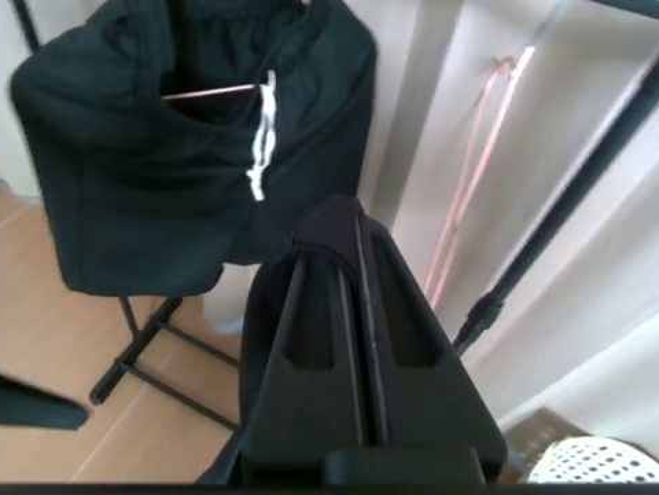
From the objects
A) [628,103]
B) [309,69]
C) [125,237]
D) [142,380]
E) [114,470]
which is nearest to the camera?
[628,103]

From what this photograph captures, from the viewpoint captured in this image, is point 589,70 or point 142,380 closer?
point 589,70

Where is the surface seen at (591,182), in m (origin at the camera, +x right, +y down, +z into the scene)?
(0.229, -0.057, 0.398)

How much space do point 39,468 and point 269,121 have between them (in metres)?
1.120

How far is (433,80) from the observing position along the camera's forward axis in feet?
1.912

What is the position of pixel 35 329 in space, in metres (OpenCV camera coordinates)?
(-0.899, 0.250, 1.326)

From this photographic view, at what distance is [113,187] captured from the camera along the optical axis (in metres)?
0.564

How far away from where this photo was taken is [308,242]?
0.375 feet

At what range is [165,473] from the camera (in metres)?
1.128

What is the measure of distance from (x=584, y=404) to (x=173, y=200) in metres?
0.943

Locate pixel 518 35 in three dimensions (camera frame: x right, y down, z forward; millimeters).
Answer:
(221, -249, 530)

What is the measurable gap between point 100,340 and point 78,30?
1.123 m

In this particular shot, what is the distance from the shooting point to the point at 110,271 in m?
0.663

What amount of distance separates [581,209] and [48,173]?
74.0 centimetres

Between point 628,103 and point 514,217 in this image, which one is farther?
point 514,217

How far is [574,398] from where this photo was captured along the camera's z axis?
99.2 centimetres

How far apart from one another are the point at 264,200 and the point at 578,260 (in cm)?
53.4

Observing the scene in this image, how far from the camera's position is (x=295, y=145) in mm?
592

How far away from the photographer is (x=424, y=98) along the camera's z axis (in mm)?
607

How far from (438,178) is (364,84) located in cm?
20.0

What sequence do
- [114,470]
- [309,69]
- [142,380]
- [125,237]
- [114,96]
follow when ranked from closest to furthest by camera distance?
1. [114,96]
2. [309,69]
3. [125,237]
4. [114,470]
5. [142,380]

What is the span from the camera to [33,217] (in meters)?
1.600

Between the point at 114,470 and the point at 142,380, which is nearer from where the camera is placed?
the point at 114,470
